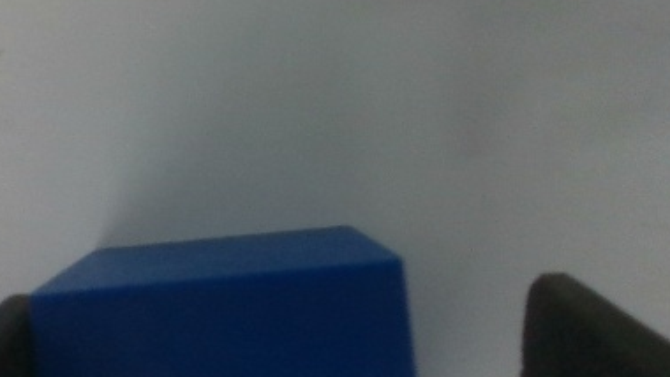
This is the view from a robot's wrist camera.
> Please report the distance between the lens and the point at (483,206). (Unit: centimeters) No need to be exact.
The point at (483,206) sits about 17 cm away.
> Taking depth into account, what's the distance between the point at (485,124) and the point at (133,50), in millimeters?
The distance is about 75 mm.
